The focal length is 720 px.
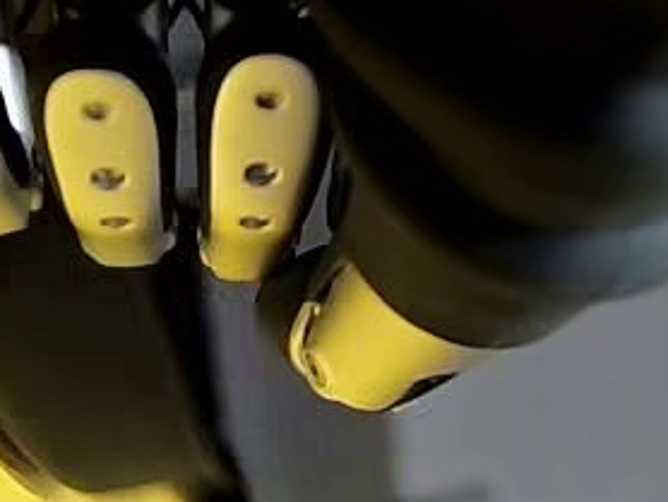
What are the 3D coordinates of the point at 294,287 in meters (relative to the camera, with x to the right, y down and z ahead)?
(-0.006, 0.005, 0.105)

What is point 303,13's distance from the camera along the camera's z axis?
8.3 cm

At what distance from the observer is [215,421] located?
177 millimetres

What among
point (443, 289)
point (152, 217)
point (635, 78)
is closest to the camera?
point (635, 78)

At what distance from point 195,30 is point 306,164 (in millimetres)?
22

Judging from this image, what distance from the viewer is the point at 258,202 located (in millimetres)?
98

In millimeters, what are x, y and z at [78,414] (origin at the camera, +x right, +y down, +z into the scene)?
(-55, 35, 150)

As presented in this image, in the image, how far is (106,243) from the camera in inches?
4.09

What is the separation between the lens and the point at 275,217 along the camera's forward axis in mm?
100

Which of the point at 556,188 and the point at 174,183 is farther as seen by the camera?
the point at 174,183

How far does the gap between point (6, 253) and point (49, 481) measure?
67 mm

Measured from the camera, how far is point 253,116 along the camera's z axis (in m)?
0.087

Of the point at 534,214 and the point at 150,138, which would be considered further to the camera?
the point at 150,138

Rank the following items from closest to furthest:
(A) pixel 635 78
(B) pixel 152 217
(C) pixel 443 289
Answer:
(A) pixel 635 78
(C) pixel 443 289
(B) pixel 152 217

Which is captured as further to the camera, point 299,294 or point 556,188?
point 299,294

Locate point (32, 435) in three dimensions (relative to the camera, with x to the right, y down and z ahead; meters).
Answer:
(-0.066, 0.040, 0.150)

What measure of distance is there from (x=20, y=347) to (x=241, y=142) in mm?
77

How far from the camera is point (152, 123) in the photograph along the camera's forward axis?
92mm

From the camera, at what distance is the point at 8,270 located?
5.20 inches

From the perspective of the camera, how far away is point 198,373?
177 millimetres
